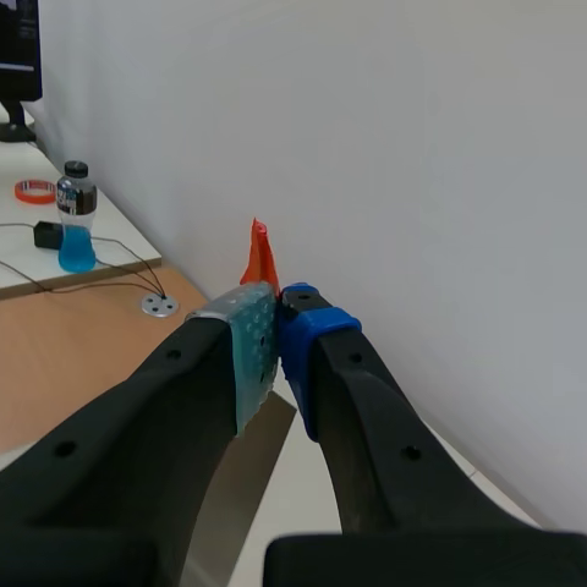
From the viewpoint of this photo, the blue solution is 0.96 m away.
In real life, the blue solution is about 0.09 m long.
